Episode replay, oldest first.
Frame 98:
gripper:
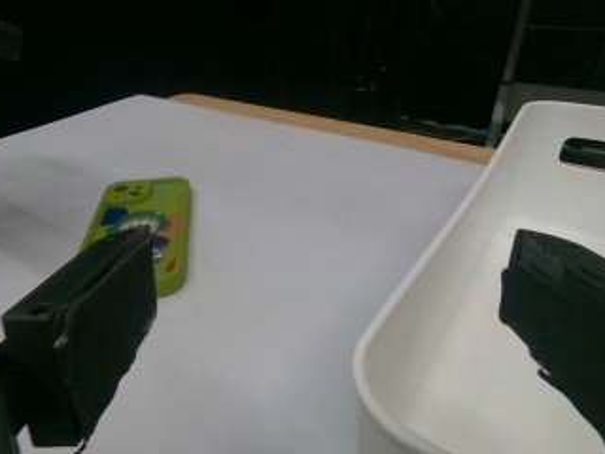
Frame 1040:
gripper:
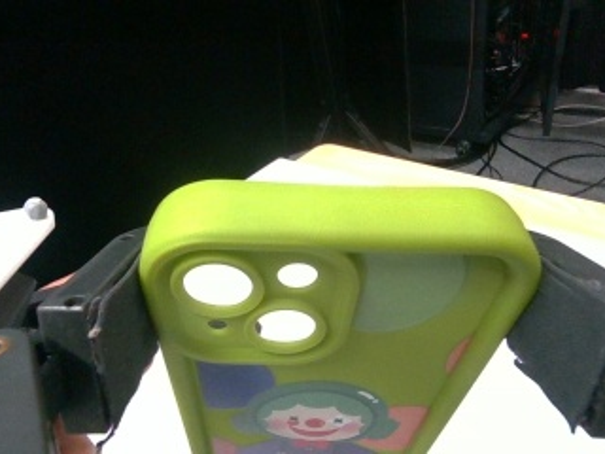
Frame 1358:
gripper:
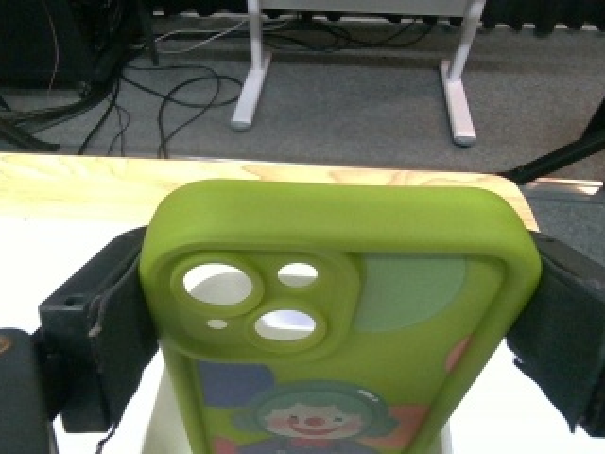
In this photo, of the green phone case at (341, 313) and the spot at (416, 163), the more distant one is the spot at (416, 163).
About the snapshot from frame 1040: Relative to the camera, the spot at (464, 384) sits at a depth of 96 mm.
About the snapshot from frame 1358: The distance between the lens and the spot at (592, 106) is 1573 mm.
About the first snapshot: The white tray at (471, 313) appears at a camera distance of 245 mm.
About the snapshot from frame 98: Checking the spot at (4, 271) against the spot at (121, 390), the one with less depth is the spot at (121, 390).
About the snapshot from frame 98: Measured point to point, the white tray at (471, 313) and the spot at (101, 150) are 424 mm apart.
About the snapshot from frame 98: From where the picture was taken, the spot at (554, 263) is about 81 mm away.
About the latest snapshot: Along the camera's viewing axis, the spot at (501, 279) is 78 mm out.
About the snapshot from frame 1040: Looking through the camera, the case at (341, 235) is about 69 mm away.
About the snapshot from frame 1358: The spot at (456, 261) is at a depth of 75 mm.
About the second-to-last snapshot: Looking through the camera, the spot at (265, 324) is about 81 mm away.
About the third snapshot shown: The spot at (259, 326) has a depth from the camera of 82 mm.
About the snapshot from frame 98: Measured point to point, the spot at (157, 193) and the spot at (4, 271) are 128 mm apart.
